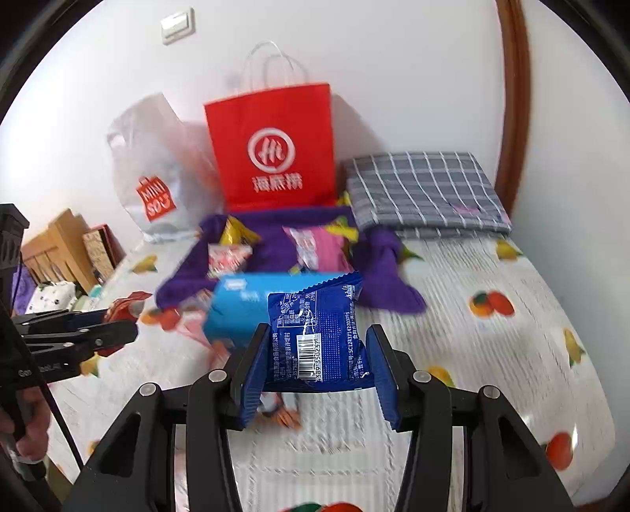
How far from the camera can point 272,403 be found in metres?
0.197

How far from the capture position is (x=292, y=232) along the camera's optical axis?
31.6 cm

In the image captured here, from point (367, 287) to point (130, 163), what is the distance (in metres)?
0.501

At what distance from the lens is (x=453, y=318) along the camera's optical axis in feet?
0.914

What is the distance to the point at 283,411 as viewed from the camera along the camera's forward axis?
0.642 ft

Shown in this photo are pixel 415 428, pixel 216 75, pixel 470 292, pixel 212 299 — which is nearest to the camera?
pixel 415 428

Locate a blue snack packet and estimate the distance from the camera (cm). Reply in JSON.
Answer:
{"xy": [321, 334], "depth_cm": 11.1}

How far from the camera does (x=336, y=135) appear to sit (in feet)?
1.608

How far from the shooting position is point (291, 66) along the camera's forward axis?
0.380 m

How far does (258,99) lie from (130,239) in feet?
2.187

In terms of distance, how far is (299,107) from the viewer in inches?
13.78

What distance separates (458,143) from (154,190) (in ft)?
2.340

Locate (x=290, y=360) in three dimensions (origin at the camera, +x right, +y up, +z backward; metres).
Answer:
(-0.013, -0.043, -0.107)

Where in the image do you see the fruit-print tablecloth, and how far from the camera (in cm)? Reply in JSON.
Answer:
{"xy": [492, 354], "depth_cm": 22.6}

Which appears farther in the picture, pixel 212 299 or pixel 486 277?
pixel 486 277

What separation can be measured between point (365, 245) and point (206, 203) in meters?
0.338

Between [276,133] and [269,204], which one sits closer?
[276,133]

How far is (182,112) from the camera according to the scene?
1.393 feet

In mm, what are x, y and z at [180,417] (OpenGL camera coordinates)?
(-47, -50, -60)
